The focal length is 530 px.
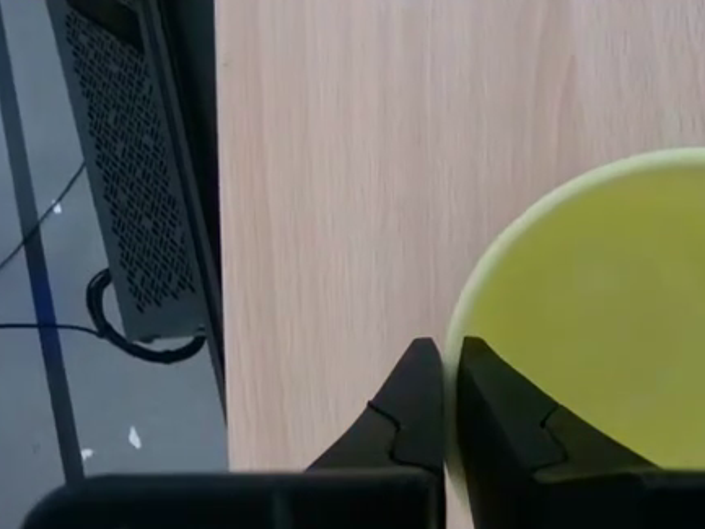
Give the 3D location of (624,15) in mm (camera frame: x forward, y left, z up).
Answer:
(167, -90, 83)

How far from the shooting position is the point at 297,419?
20.3cm

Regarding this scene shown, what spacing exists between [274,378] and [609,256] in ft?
0.43

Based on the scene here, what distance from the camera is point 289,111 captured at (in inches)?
8.27

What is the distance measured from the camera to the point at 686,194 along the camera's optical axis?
0.10 metres

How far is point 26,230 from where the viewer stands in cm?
161.3

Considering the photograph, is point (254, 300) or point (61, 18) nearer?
point (254, 300)

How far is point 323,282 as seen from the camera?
0.663 feet

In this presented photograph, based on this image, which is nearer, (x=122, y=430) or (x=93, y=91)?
(x=93, y=91)

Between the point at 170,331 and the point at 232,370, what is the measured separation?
0.58 m

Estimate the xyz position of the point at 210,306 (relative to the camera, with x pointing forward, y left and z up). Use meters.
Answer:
(0.380, 0.099, -0.030)

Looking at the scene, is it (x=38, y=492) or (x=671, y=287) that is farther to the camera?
(x=38, y=492)

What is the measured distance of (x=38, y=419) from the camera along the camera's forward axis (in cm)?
154.3

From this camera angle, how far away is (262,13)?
0.22 meters

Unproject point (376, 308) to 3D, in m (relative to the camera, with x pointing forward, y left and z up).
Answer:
(0.194, -0.009, -0.016)

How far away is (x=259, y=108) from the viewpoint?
8.44 inches

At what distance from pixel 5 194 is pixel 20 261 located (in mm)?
212

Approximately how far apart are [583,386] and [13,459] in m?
1.83

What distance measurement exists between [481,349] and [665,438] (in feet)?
0.25

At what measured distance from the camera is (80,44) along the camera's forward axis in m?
0.83

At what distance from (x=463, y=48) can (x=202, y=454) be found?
52.18 inches

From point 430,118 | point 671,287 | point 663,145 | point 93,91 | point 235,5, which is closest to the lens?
point 671,287

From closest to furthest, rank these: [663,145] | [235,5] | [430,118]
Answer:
[663,145]
[430,118]
[235,5]
